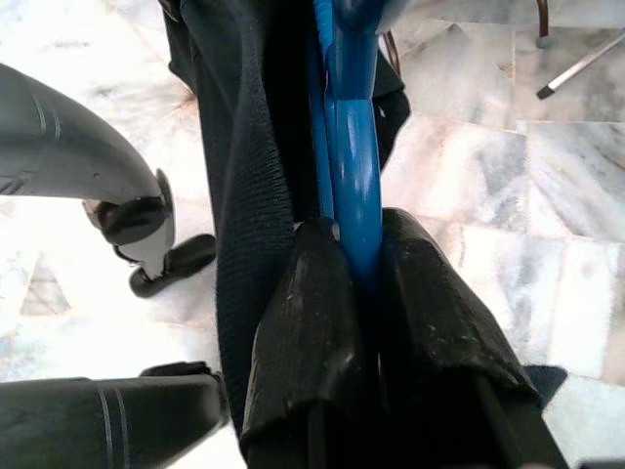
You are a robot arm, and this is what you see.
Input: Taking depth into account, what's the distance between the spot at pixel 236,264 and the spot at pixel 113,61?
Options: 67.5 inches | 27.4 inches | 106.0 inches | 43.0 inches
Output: 43.0 inches
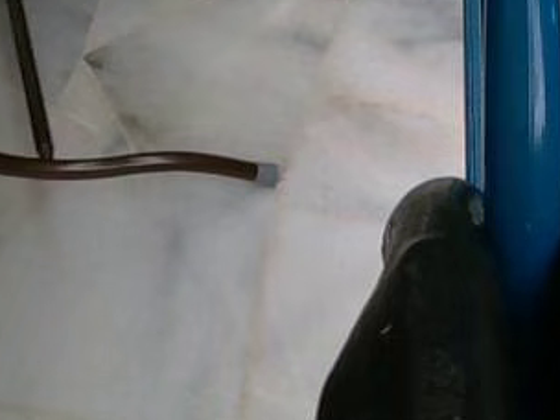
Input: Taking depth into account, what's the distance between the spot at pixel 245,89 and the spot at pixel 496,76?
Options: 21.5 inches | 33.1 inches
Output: 33.1 inches
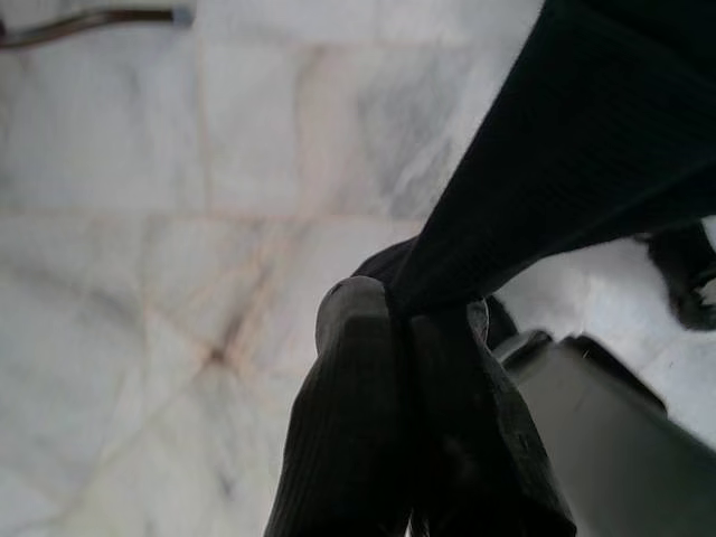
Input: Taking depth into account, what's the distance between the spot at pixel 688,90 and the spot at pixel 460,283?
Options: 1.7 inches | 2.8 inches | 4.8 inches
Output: 1.7 inches
